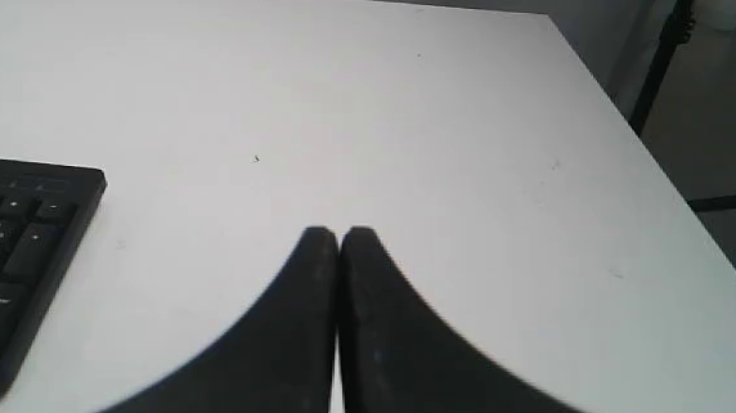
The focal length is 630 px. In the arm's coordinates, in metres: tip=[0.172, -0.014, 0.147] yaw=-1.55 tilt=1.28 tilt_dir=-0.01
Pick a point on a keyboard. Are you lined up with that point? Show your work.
Keyboard: pixel (4, 224)
Going straight down, the gripper lands: below the picture
Error right in the picture ≈ -0.151 m
Error up in the picture ≈ 0.155 m
Picture right, in the arm's axes = (cos(yaw), sin(yaw)) = (cos(-1.55), sin(-1.55)) = (0.021, -1.000)
Picture up, in the arm's axes = (-sin(yaw), cos(yaw)) = (1.000, 0.021)
Move = error right * picture right + error up * picture up = -0.151 * (0.021, -1.000) + 0.155 * (1.000, 0.021) = (0.152, 0.154) m
Goal = tip + move = (0.172, -0.014) + (0.152, 0.154) = (0.324, 0.140) m
Length of the move = sqrt(0.152^2 + 0.154^2) = 0.216 m
Lined up (within 0.02 m)? 0.216 >= 0.02, so no
